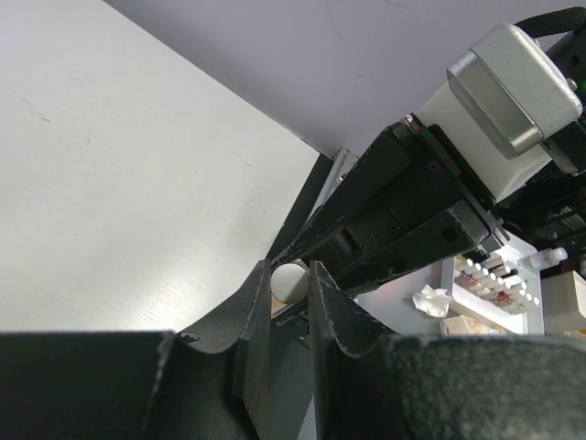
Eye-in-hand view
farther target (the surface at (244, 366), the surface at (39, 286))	the surface at (39, 286)
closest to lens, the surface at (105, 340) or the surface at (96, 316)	the surface at (105, 340)
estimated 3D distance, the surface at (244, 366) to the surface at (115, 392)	3.0 cm
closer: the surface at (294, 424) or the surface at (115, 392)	the surface at (115, 392)
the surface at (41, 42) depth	60.7 cm
